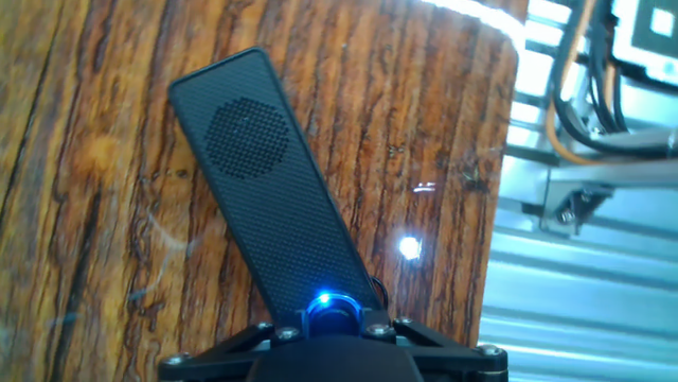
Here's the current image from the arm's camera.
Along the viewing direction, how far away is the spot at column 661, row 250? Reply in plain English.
From where the picture was taken, the spot at column 661, row 250 is about 374 millimetres away.
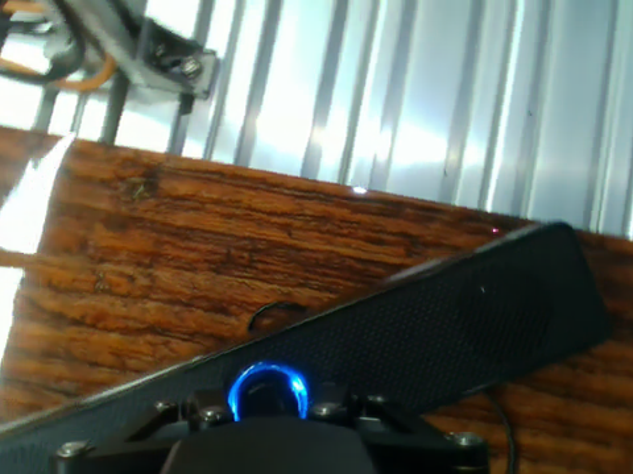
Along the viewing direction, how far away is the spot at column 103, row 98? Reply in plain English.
From where the picture was taken, the spot at column 103, row 98 is about 342 millimetres away.
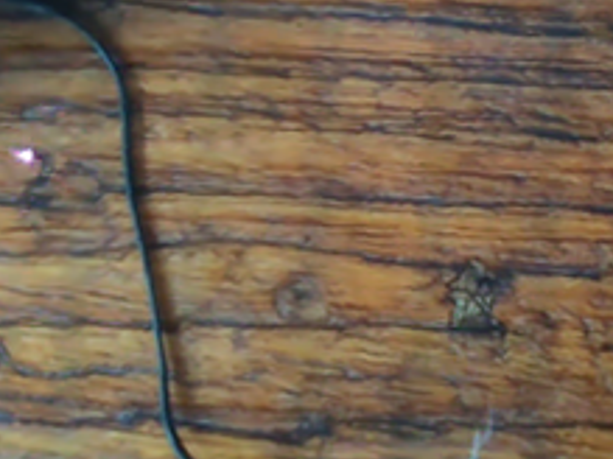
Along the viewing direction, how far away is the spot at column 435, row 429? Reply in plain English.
From where the picture was taken, the spot at column 435, row 429 is about 429 millimetres away.
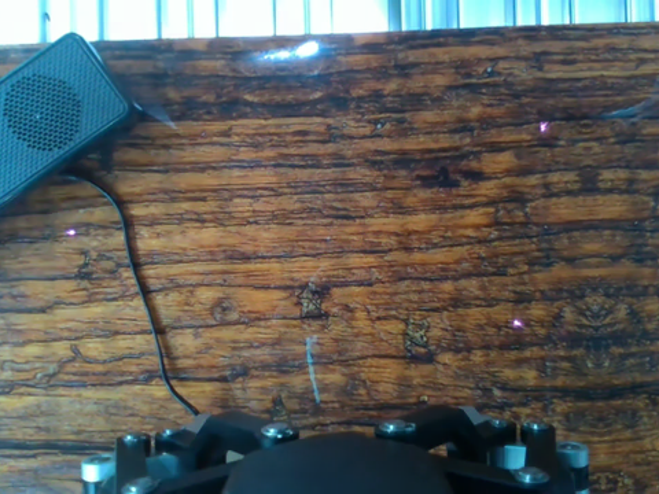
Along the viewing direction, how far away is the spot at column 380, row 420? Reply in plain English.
From where the picture was taken, the spot at column 380, row 420 is about 425 millimetres away.
